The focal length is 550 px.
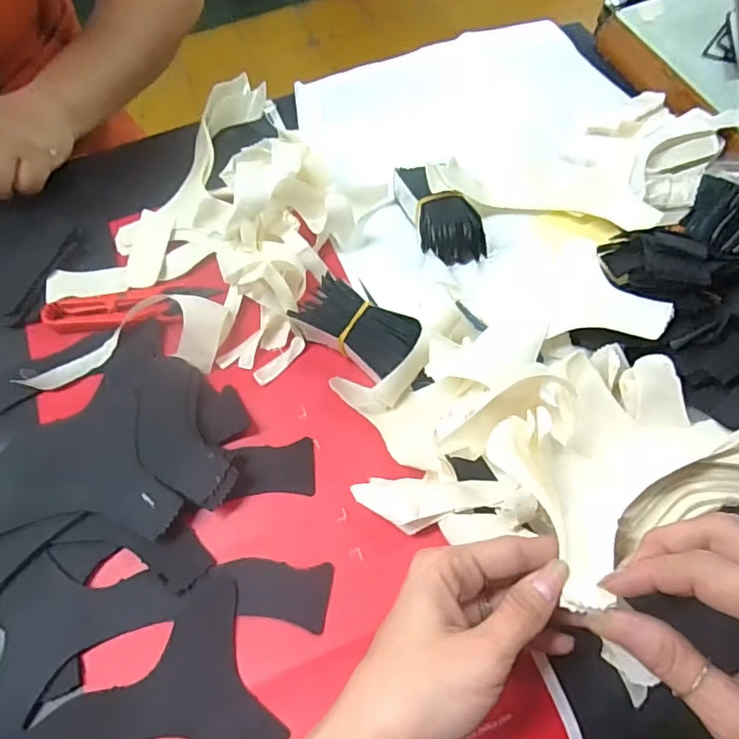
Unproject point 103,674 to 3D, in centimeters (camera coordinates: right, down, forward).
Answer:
(-14.1, 16.1, 29.1)

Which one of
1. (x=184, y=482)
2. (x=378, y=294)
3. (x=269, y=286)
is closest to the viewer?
(x=184, y=482)

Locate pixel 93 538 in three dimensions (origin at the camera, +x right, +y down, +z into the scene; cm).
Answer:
(-15.8, 9.7, 31.6)

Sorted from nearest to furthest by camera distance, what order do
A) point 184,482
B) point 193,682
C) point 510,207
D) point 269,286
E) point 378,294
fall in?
point 193,682, point 184,482, point 269,286, point 378,294, point 510,207

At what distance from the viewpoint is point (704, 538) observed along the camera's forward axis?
0.780 feet

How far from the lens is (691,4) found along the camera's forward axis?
19.42 inches

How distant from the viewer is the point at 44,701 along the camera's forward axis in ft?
0.93

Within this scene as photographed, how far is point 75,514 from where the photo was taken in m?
0.32

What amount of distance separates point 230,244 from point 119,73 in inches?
8.13

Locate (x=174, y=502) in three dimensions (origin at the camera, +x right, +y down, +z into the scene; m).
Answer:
(-0.112, 0.076, 0.316)

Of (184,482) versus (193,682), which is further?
(184,482)

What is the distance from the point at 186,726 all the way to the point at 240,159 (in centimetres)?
37.4

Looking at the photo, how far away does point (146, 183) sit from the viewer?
0.45 meters

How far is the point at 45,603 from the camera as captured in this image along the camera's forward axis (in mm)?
304

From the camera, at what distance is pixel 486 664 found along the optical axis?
22.0cm

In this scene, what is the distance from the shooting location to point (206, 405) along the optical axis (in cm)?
34.9

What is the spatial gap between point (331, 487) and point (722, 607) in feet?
0.66

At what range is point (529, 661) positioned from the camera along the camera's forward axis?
289 mm

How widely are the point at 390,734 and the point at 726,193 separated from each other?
1.128ft

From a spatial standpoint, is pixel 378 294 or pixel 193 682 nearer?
pixel 193 682

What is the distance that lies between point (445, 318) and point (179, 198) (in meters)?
0.23

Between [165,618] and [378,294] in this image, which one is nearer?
[165,618]

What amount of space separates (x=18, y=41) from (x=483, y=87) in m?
0.42
